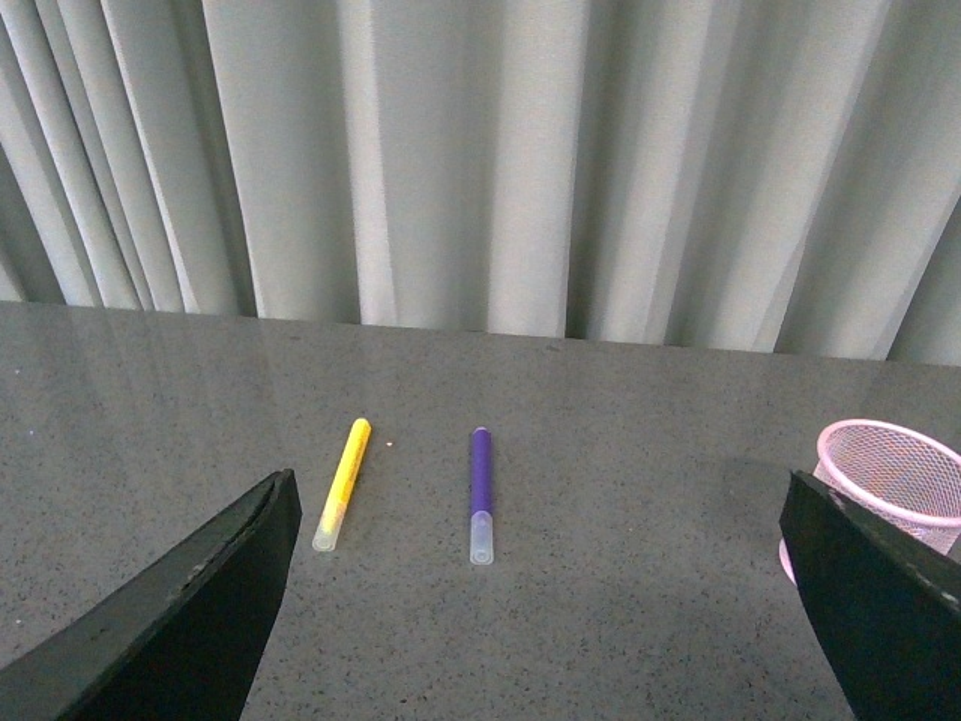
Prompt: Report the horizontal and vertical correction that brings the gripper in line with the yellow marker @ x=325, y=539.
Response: 114 millimeters to the left and 235 millimeters down, roughly.

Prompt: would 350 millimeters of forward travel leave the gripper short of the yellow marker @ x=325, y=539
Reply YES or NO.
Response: NO

